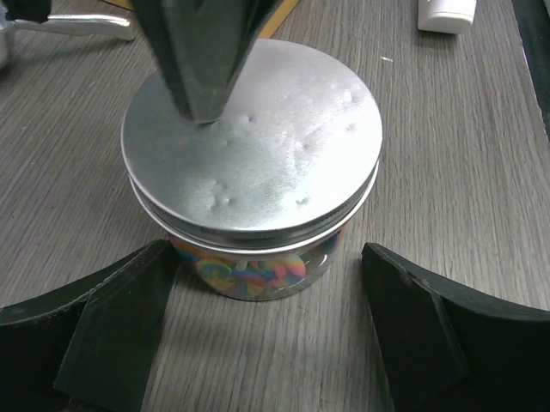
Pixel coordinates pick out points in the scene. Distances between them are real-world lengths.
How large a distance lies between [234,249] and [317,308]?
2.58 inches

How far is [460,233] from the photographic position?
0.164m

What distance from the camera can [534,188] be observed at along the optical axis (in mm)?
179

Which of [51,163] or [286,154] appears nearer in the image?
[286,154]

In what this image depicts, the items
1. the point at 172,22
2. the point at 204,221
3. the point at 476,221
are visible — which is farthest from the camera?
the point at 476,221

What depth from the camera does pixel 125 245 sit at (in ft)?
0.512

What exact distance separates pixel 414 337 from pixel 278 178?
0.060 m

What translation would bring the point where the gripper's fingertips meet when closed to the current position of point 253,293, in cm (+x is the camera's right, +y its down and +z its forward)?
(-0.6, 1.6, -1.3)

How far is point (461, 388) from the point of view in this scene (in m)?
0.074

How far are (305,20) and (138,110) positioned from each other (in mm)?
189

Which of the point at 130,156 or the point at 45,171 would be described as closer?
the point at 130,156

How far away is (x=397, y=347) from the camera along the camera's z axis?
0.109 meters

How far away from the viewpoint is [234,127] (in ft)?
0.336

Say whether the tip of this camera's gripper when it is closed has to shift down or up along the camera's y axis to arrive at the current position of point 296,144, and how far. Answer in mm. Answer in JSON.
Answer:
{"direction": "up", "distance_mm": 37}

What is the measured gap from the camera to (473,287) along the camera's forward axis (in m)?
0.151

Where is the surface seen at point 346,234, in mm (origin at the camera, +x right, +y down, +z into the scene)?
(34, 13, 162)

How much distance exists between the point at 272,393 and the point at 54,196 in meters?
0.140

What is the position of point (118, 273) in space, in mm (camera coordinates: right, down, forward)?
(-48, 20, 101)

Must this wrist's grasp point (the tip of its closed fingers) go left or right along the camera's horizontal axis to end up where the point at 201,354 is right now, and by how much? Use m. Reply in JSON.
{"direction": "left", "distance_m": 0.026}

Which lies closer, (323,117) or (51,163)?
(323,117)

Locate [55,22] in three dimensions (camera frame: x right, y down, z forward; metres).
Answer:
(-0.134, -0.113, 0.203)

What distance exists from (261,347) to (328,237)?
0.061 meters

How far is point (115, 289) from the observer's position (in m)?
0.093

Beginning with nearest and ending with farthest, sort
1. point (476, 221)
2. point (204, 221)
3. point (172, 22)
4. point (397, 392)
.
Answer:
point (172, 22) → point (204, 221) → point (397, 392) → point (476, 221)

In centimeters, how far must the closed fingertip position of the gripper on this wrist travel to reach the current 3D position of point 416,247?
7.1

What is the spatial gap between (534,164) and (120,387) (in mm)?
223

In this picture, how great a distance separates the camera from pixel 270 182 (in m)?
0.094
